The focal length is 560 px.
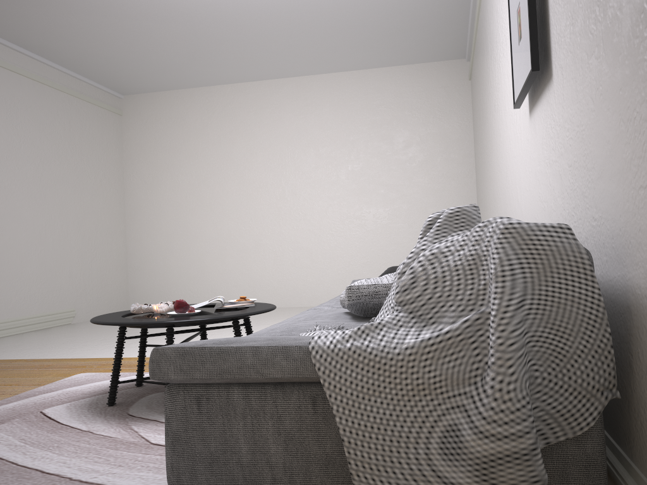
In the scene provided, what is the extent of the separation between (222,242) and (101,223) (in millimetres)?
1649

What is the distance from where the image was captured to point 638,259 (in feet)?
3.97

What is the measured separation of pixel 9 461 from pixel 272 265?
5.85 meters

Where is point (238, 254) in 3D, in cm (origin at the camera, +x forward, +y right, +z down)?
(796, -153, 16)

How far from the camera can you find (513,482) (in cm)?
114

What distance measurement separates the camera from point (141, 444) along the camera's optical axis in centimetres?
216

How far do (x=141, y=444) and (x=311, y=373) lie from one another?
3.91 feet

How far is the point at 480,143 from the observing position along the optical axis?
6.11 m

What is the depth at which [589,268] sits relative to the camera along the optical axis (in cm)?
124

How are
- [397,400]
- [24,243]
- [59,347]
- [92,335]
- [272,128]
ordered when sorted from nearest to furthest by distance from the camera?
[397,400]
[59,347]
[92,335]
[24,243]
[272,128]

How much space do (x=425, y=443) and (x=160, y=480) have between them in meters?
0.99

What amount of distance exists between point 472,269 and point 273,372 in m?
0.53

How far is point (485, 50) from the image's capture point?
4.84 m

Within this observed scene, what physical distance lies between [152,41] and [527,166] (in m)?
5.09

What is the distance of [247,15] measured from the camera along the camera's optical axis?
5.76 metres

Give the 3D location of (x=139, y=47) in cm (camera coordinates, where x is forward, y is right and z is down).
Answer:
(647, -238, -227)

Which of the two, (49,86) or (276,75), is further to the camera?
(276,75)

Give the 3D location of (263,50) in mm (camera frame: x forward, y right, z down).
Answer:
(6776, -995, -2329)

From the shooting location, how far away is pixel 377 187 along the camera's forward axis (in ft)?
25.0

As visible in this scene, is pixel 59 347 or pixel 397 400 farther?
pixel 59 347

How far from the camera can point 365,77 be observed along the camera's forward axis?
25.1 feet

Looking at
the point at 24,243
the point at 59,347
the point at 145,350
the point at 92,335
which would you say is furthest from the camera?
the point at 24,243

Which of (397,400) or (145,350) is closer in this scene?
(397,400)
